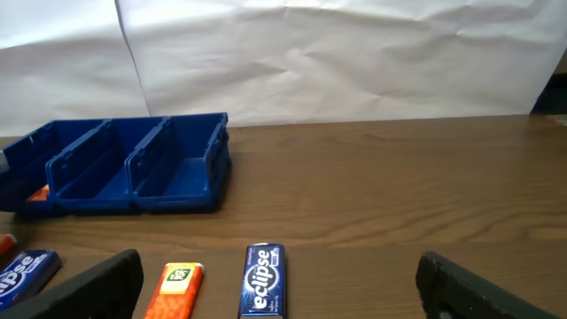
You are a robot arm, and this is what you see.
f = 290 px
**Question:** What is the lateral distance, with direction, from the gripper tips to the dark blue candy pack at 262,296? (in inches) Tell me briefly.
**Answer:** Close to 0.7 inches left.

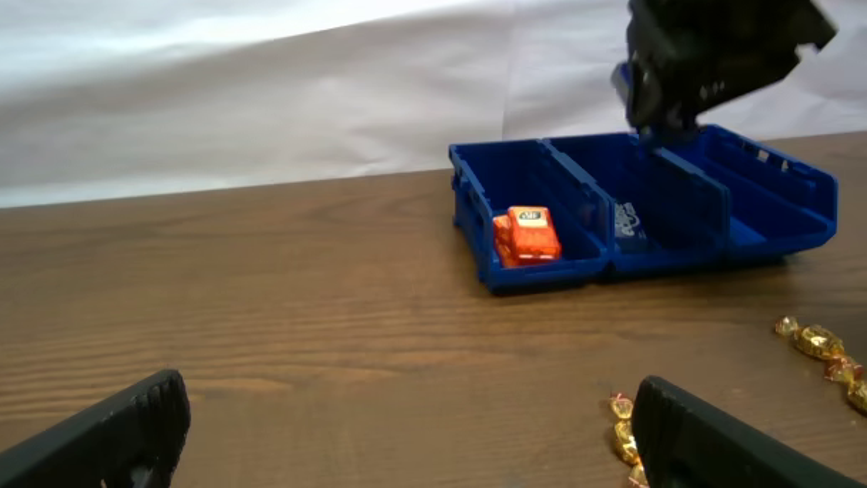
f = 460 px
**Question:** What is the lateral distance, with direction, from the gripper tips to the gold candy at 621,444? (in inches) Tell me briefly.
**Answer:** Close to 4.7 inches right.

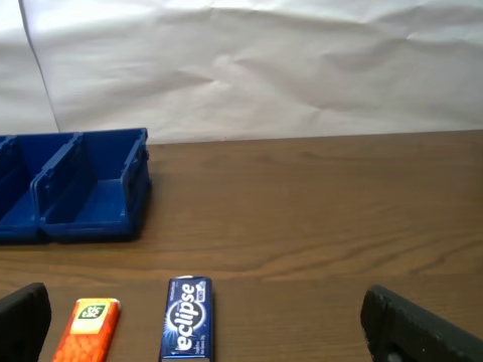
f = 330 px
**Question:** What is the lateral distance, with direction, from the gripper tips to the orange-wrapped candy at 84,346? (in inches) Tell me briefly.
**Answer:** Close to 3.8 inches left.

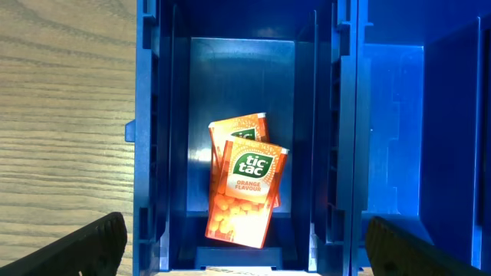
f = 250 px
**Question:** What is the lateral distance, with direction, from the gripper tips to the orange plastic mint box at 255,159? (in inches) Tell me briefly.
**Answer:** Close to 0.2 inches right.

